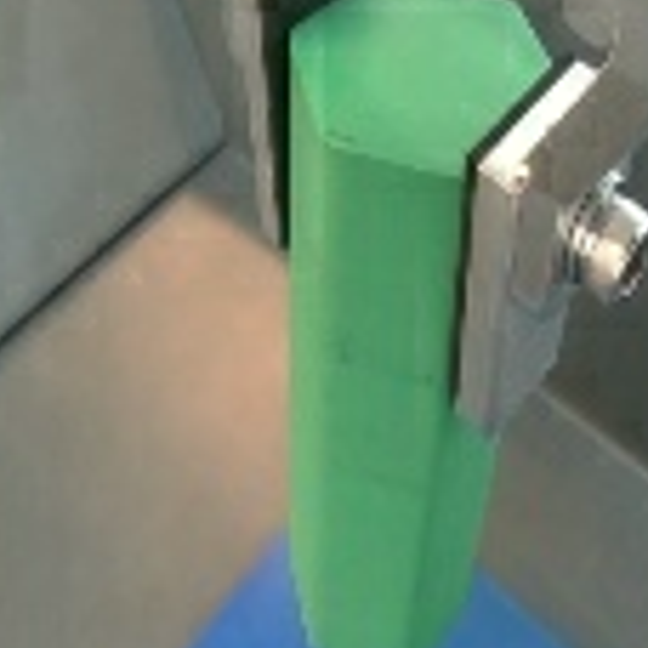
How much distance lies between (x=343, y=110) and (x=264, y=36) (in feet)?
0.057

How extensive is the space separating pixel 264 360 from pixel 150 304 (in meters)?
0.079

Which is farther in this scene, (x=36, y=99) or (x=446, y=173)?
(x=36, y=99)

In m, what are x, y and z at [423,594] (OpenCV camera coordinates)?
(0.019, 0.038, 0.162)

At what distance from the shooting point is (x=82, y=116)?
56.1 centimetres

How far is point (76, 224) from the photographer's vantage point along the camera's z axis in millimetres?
554

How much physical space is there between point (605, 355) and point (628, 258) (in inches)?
13.56

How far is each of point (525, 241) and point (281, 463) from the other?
36.0cm

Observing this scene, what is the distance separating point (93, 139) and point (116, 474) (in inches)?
6.83

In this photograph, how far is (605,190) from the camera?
11.5cm

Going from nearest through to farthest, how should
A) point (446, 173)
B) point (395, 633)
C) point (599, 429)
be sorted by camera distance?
1. point (446, 173)
2. point (395, 633)
3. point (599, 429)

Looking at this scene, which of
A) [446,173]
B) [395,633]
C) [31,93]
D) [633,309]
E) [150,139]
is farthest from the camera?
[150,139]

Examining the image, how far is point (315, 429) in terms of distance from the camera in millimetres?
148

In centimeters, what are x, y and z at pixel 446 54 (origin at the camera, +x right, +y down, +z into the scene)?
(1.8, -2.9, 13.4)

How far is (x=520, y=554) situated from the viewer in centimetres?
42.9

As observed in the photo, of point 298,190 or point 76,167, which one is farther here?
point 76,167

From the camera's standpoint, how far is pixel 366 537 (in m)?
0.155

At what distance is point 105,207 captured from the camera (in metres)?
0.564

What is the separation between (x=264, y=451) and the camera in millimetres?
473

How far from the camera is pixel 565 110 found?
0.117 meters

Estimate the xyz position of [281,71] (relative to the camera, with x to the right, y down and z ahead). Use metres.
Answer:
(-0.006, -0.028, 0.139)

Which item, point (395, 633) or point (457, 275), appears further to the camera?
point (395, 633)

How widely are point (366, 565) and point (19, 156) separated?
0.438 metres
